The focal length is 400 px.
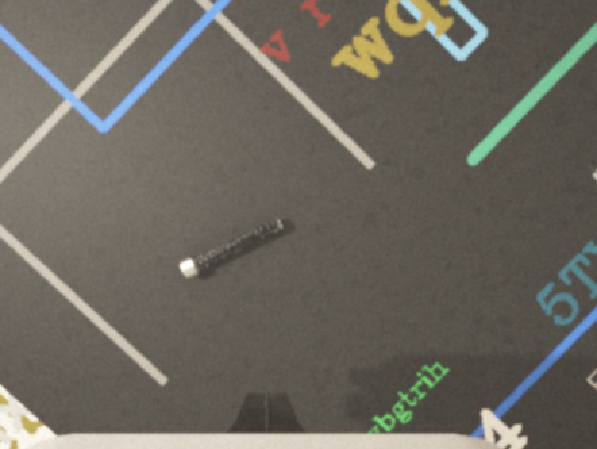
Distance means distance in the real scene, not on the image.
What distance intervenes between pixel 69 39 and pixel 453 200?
17.9 centimetres

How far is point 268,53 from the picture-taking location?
16.9cm

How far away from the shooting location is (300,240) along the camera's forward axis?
177 millimetres

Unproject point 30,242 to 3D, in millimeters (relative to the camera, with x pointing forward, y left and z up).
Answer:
(169, 116, -8)

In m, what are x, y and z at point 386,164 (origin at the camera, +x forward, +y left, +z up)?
(0.177, -0.038, 0.026)

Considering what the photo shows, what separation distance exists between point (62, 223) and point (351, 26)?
151 mm

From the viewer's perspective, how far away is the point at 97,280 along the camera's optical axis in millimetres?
172

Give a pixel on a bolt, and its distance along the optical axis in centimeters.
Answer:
(226,249), 16.8 centimeters

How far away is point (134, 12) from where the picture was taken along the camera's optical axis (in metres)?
0.164

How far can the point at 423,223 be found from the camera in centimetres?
18.0

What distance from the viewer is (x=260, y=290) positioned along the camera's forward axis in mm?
178

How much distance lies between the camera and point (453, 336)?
18.5 centimetres

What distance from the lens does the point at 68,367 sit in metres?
0.174
